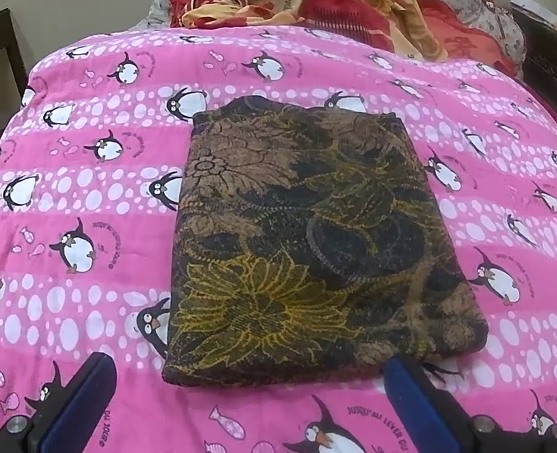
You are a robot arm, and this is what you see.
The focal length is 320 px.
Query: Find the pink penguin blanket. Give the pixel, then the depth in inches. Don't guess: give "n/a" if it isn't shown.
Result: (50, 206), 10.3 in
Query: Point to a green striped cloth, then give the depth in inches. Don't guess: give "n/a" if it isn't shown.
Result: n/a
